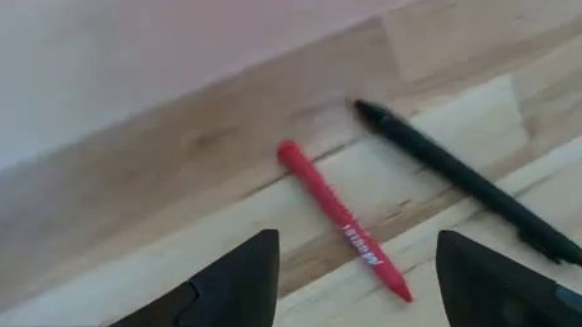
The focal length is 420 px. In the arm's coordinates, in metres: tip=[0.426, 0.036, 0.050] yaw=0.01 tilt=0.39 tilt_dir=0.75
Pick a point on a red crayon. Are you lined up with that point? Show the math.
Red crayon: pixel (294, 160)
Where the gripper would land: (310, 215)
Gap right in the picture ≈ -0.007 m
Gap up in the picture ≈ 0.022 m
Picture right, in the arm's axes = (cos(yaw), sin(yaw)) = (cos(0.01), sin(0.01)) = (1.000, 0.010)
Picture up, in the arm's axes = (-sin(yaw), cos(yaw)) = (-0.010, 1.000)
Move = gap right × picture right + gap up × picture up = -0.007 × (1.000, 0.010) + 0.022 × (-0.010, 1.000) = (-0.007, 0.022) m
Target = tip + move = (0.426, 0.036) + (-0.007, 0.022) = (0.419, 0.058) m
Length of the move = √((-0.007)² + 0.022²) = 0.023 m
Lined up (within 0.02 m)? 0.023 ≥ 0.02, so no
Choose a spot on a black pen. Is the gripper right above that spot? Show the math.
Black pen: pixel (539, 234)
Where the gripper would land: (310, 215)
Gap right in the picture ≈ 0.109 m
Gap up in the picture ≈ -0.014 m
Picture right, in the arm's axes = (cos(yaw), sin(yaw)) = (cos(0.01), sin(0.01)) = (1.000, 0.010)
Picture up, in the arm's axes = (-sin(yaw), cos(yaw)) = (-0.010, 1.000)
Move = gap right × picture right + gap up × picture up = 0.109 × (1.000, 0.010) + (-0.014) × (-0.010, 1.000) = (0.109, -0.013) m
Target = tip + move = (0.426, 0.036) + (0.109, -0.013) = (0.535, 0.023) m
Length of the move = √(0.109² + (-0.013)²) = 0.110 m
Lined up (within 0.02 m)? 0.110 ≥ 0.02, so no
